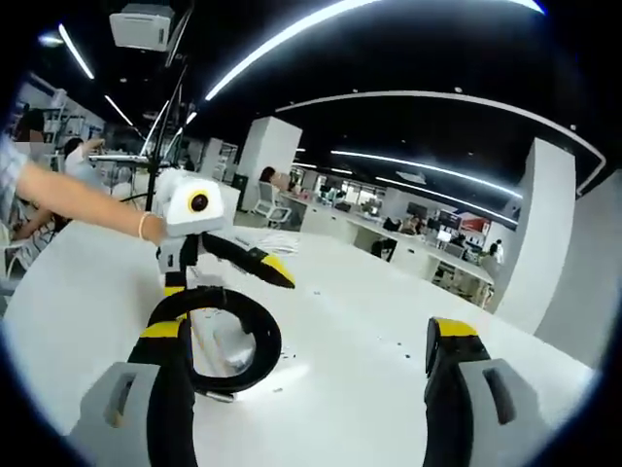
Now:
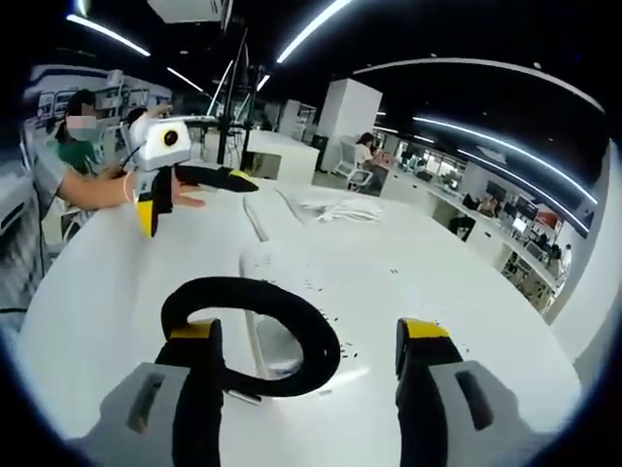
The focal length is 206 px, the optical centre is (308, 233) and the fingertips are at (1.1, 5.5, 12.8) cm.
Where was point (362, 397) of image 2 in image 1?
[311, 390]
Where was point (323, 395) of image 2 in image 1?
[276, 392]
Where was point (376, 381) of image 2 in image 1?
[320, 379]
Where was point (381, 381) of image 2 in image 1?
[325, 378]
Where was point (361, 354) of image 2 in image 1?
[298, 355]
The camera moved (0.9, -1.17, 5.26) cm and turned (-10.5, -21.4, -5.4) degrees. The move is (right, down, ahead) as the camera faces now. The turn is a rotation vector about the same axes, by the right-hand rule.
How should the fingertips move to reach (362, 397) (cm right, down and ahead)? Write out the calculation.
Same point in image 1: (311, 390)
Lens distortion: too large to triangulate
Depth ≈ 14.4 cm
Right of the camera ≈ 5.1 cm
Down from the camera ≈ 15.6 cm
From the fingertips = (right, down, depth) - fingertips = (5.1, 15.6, 14.4) - (1.1, 5.5, 12.8) = (4.0, 10.1, 1.6) cm
Between the fingers? no
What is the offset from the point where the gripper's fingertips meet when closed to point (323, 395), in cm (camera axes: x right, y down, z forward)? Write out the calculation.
Same point in image 1: (276, 392)
Lens distortion: noticeable, but triangulation still works here
With the camera's turn undone = (276, 392) rotated by (10.5, 21.4, 5.4) degrees = (342, 339)
Parallax in y = 339 - 395 = -56 px
Pixels from centre = 339 - 233 = 106 px
Depth = (focal length * move down - pixels from centre * move ahead) / parallax = (206 * (-1.17) - 106 * 5.26) / (-56) = (-241.02 - 557.56) / (-56) = -798.58 / (-56) = 14.3 cm
Right of the camera ≈ 1.3 cm
Down from the camera ≈ 14.7 cm
From the fingertips = (right, down, depth) - fingertips = (1.3, 14.7, 14.3) - (1.1, 5.5, 12.8) = (0.2, 9.2, 1.5) cm
Between the fingers? no
